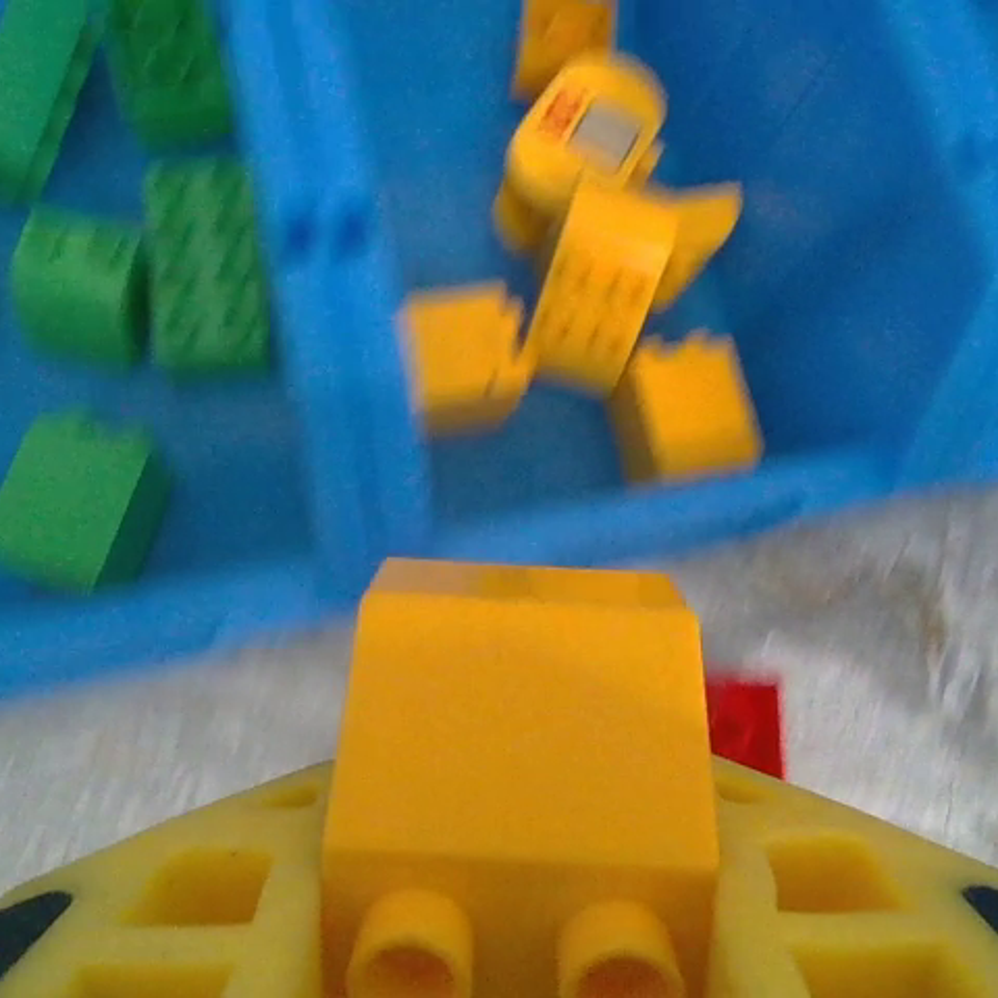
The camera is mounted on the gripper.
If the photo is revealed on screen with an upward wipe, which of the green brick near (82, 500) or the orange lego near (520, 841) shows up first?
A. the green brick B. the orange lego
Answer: B.
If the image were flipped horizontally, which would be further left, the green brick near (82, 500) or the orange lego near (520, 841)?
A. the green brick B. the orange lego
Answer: B.
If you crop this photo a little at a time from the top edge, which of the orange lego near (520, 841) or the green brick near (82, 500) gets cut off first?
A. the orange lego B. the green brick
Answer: B.
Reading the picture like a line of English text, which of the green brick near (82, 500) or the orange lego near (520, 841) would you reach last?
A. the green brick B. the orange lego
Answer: B.
